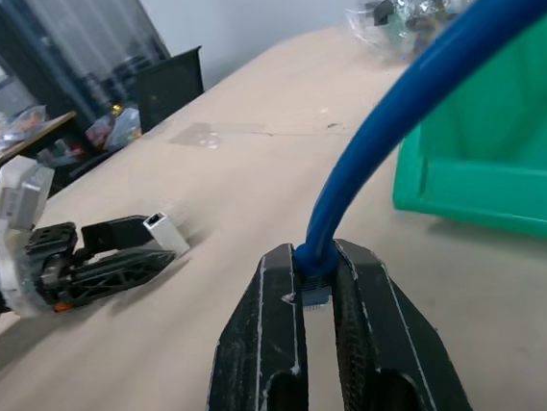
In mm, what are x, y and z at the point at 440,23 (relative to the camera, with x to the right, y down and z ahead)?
(160, -174, 362)

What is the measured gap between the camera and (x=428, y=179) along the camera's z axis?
0.603ft

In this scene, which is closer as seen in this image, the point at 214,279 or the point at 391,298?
the point at 391,298

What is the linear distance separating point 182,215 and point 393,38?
11.50 inches

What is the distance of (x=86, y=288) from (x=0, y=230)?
2.64 inches

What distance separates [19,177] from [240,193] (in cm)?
16.7

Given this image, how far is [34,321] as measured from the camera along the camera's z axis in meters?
0.317

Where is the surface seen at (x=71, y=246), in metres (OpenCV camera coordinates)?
(-0.153, 0.032, 0.287)

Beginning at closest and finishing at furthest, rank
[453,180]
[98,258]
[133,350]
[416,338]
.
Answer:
[416,338] < [453,180] < [133,350] < [98,258]

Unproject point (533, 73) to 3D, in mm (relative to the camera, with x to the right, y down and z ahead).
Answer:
(152, -77, 220)

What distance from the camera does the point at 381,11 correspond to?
387 mm

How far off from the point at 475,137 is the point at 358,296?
157 millimetres

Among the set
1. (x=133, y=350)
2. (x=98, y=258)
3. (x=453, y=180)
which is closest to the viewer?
(x=453, y=180)

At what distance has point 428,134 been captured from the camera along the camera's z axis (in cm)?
17.6

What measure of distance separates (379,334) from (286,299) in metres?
0.017

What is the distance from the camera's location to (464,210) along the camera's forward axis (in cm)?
16.4

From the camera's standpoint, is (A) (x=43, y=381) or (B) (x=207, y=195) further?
(B) (x=207, y=195)

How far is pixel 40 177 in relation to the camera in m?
0.270

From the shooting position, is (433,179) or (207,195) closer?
(433,179)

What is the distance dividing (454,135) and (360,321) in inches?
5.87

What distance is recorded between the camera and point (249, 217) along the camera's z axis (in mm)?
305

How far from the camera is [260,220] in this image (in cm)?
29.3

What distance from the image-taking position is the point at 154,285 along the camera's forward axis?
11.18 inches
